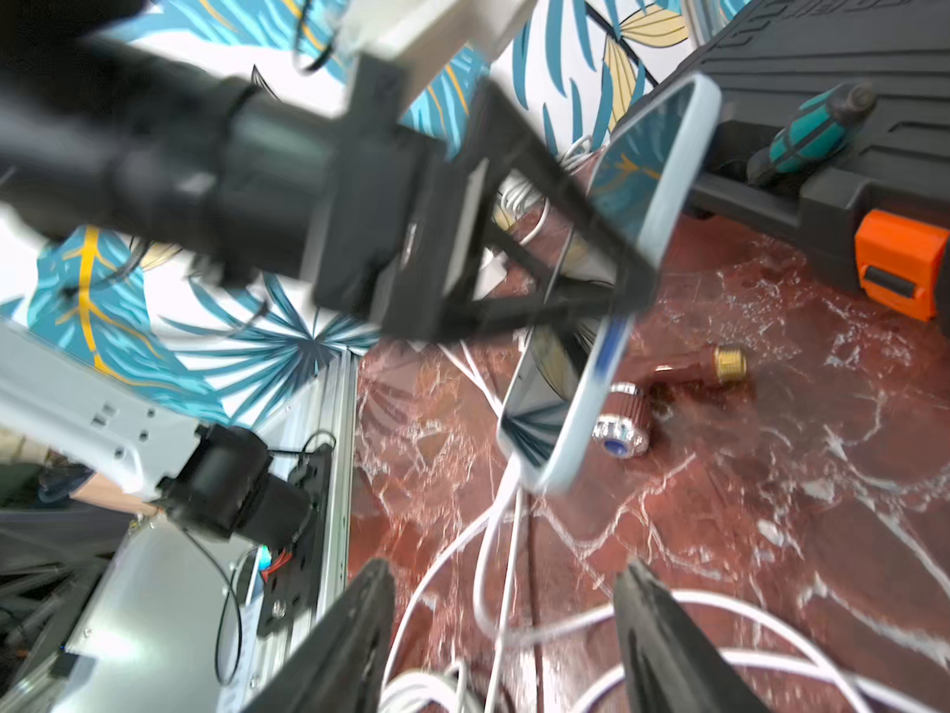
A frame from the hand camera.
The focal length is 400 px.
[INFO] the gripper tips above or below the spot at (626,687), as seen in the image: above
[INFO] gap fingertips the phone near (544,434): 6.6 cm
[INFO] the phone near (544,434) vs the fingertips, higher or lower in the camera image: higher
